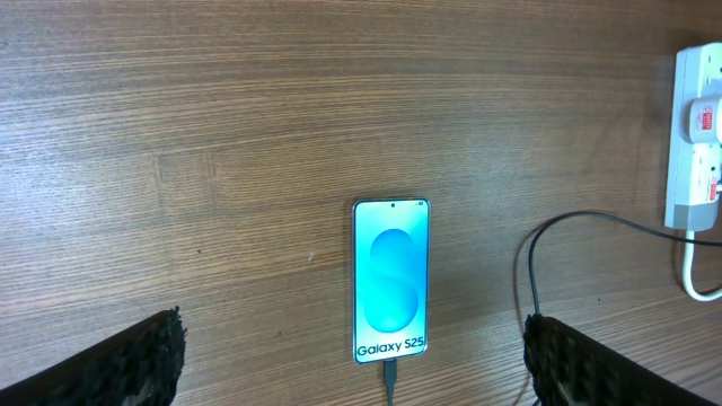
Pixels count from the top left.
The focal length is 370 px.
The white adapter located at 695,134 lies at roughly 0.385 m from the camera.
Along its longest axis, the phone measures 0.143 m.
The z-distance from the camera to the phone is 0.312 m.
